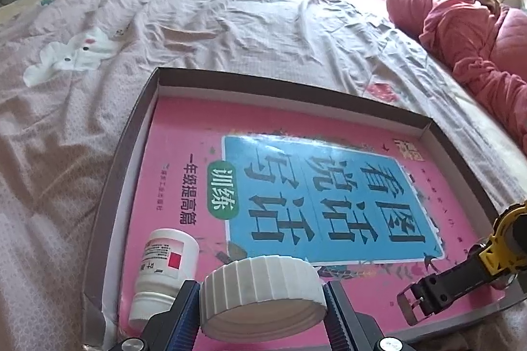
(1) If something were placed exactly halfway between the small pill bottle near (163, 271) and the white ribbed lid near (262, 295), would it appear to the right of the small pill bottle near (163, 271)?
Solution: yes
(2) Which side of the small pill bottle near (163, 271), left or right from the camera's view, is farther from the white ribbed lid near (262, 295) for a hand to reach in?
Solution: left
